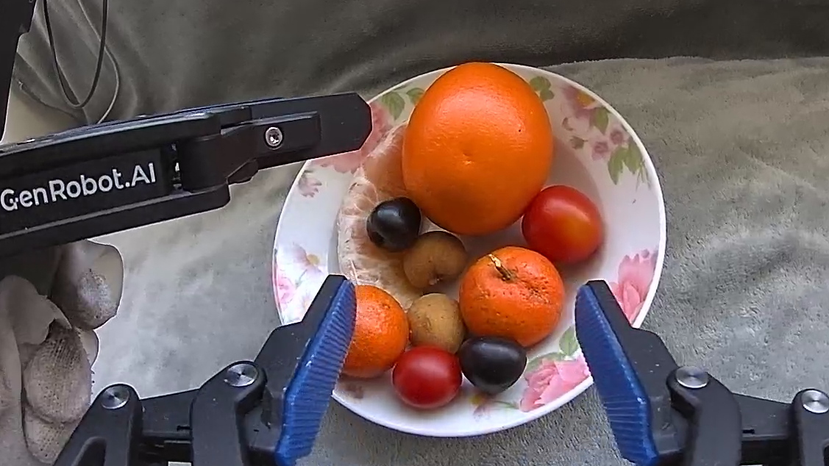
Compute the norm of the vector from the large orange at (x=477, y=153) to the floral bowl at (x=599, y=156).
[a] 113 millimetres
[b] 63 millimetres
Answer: b
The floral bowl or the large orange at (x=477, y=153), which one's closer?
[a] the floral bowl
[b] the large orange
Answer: b
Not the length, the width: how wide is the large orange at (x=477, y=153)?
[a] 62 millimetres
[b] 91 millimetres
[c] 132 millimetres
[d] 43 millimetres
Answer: a
